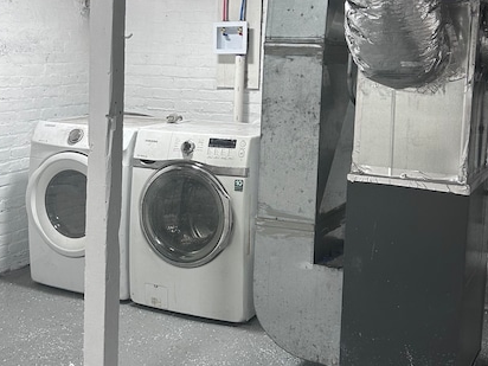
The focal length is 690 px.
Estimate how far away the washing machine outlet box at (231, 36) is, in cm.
441.0
